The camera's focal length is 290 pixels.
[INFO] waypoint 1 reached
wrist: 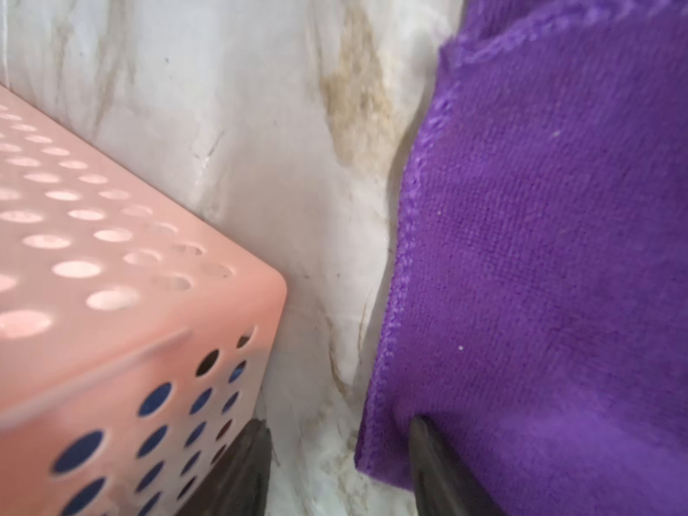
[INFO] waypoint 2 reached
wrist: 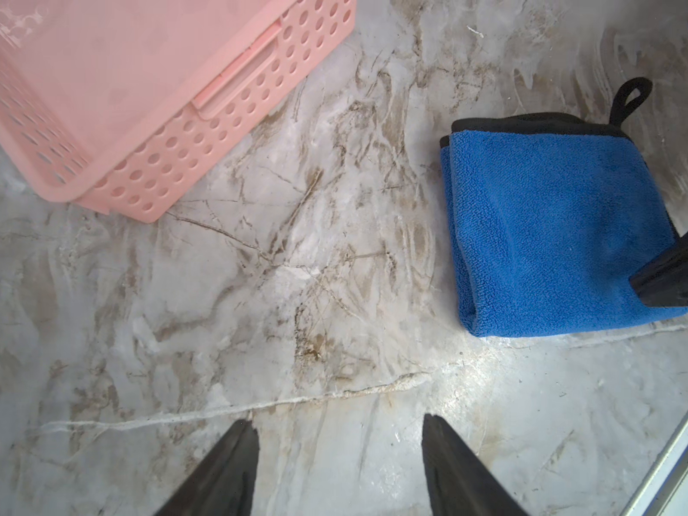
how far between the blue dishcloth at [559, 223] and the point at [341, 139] 0.181 m
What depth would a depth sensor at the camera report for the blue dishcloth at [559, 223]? 0.222 m
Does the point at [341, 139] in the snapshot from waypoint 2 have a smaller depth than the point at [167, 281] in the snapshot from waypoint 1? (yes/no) No
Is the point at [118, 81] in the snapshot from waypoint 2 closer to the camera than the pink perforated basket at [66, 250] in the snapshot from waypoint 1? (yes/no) No
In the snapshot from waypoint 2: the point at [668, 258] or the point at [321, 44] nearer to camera The point at [668, 258]
